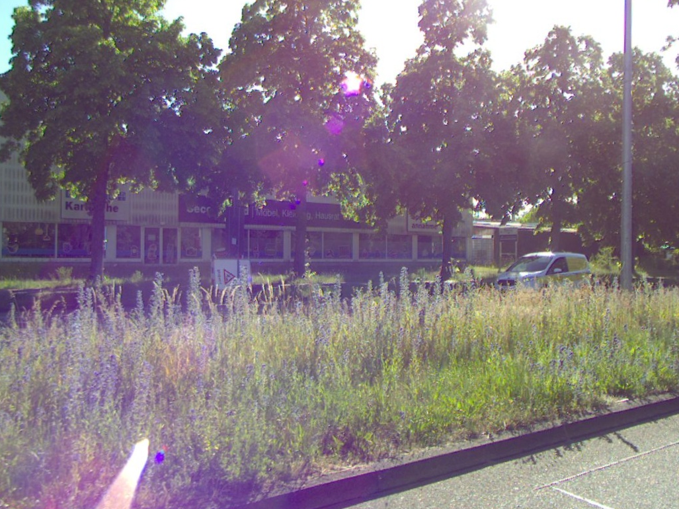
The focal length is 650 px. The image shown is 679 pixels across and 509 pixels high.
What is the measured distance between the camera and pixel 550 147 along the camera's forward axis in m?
38.3

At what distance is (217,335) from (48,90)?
826 inches

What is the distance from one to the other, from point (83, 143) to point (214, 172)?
5.73 meters

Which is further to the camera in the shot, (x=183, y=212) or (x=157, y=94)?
(x=183, y=212)

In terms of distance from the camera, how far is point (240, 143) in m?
26.5

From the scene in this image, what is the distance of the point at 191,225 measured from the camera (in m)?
39.4

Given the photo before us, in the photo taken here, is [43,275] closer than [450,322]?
No

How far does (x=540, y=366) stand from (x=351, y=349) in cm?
172

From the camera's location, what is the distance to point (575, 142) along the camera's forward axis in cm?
4114

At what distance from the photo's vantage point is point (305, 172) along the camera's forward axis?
100 feet

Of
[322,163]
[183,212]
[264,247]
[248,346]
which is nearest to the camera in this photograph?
[248,346]

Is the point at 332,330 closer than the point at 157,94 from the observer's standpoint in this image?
Yes

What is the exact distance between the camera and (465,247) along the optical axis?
5181cm

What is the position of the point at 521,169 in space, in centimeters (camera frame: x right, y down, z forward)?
(947, -432, 3537)

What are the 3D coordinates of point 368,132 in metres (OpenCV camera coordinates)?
(1.14, -4.85, 27.11)

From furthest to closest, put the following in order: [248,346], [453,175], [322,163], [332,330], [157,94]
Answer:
[453,175], [322,163], [157,94], [332,330], [248,346]

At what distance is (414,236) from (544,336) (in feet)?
133

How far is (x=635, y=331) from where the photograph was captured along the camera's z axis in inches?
342

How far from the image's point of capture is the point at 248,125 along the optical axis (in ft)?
90.6

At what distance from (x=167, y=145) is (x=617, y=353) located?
18628mm

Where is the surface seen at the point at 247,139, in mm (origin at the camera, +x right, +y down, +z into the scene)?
(-3813, -4548, 26504)

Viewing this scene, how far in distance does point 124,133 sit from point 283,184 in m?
10.5

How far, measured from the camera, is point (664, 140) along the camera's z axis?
47.2 meters
